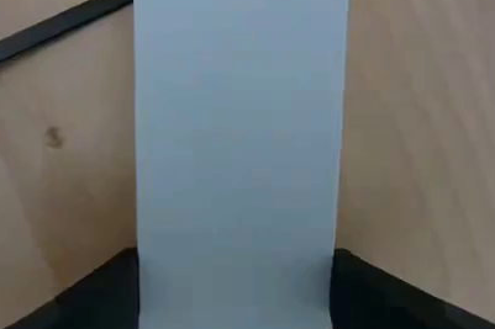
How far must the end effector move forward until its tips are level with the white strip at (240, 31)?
1.2 centimetres

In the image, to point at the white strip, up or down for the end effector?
up

